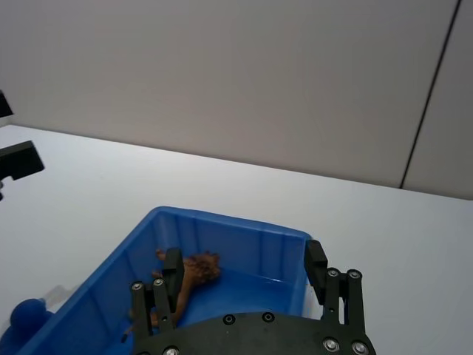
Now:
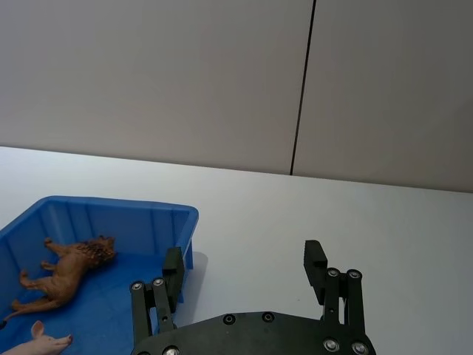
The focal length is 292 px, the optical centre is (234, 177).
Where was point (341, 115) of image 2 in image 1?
out of view
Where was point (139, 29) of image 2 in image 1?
[244, 27]
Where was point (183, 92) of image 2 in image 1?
[285, 94]
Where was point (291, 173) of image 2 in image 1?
[401, 185]
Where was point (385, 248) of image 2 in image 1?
out of view
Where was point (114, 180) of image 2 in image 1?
[210, 183]
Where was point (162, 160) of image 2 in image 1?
[256, 163]
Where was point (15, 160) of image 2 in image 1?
[121, 157]
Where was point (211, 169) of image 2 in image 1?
[309, 177]
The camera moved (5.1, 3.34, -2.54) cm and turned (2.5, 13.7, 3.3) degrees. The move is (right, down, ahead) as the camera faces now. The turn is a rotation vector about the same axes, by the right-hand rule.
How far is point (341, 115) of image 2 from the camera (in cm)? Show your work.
Same point in image 1: out of view, so can't triangulate
Depth: about 49.0 cm
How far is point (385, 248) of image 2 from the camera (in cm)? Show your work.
Same point in image 1: out of view, so can't triangulate
Depth: about 37.8 cm
